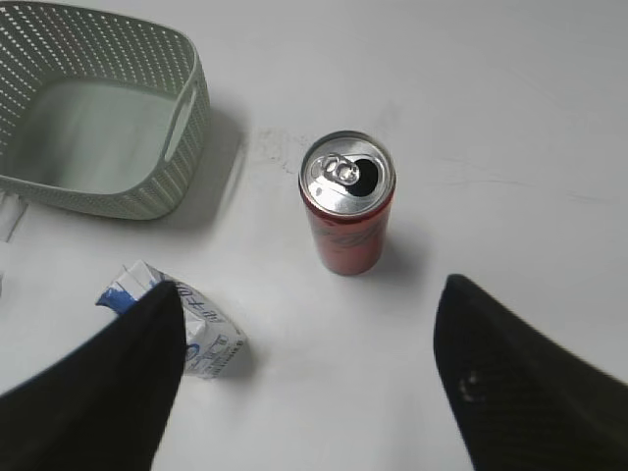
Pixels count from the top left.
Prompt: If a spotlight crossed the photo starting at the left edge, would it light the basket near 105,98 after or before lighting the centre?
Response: before

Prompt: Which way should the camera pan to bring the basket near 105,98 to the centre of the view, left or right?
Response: left

